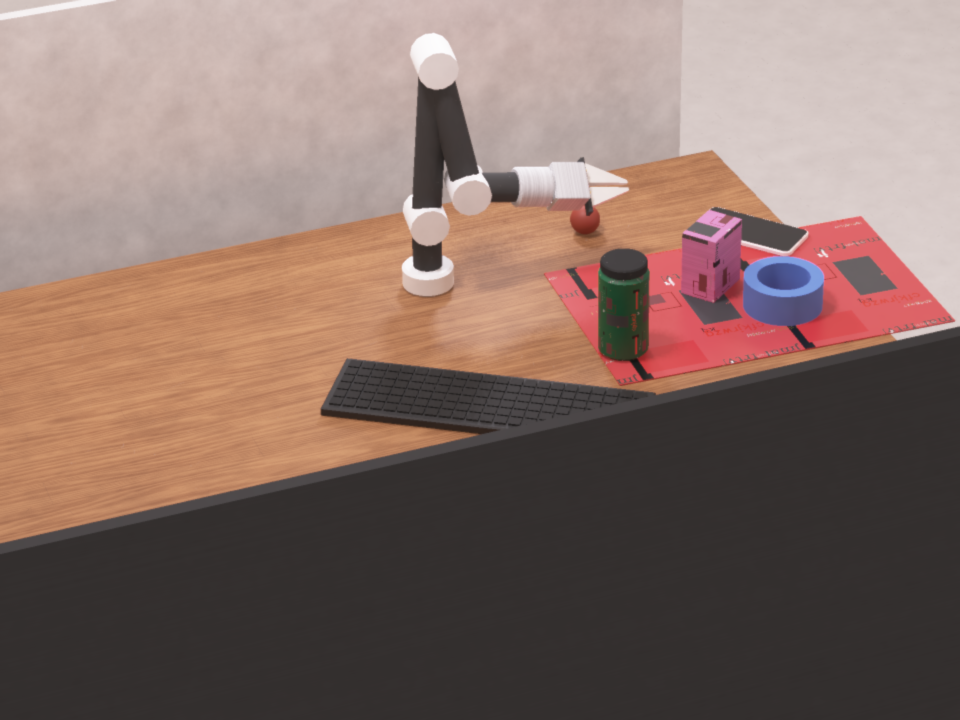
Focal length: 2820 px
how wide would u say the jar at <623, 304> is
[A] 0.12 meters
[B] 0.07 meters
B
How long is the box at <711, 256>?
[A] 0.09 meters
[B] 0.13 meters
B
